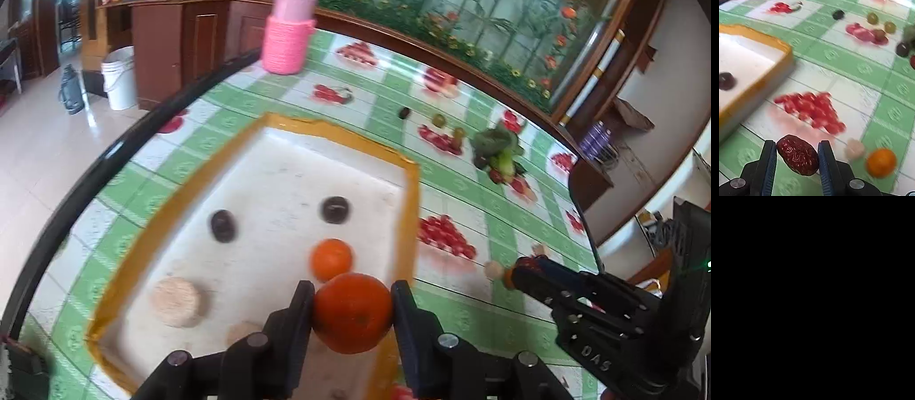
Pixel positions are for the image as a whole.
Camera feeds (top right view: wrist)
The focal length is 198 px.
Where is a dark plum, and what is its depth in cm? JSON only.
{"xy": [838, 14], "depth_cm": 37.3}
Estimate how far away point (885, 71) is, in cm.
27.9
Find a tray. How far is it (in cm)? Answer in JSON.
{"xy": [764, 86], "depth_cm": 22.7}
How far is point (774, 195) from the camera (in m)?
0.18
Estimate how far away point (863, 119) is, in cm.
22.7
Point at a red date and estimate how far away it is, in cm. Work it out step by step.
Position in the image: (798, 158)
Opposite edges: (784, 136), (813, 174)
Apparent span = √((813 - 784)² + (174 - 136)²) = 48 px
Real span ≈ 3.0 cm
Depth = focal length × real span / apparent span = 198 × 3.0 / 48 = 12.4 cm
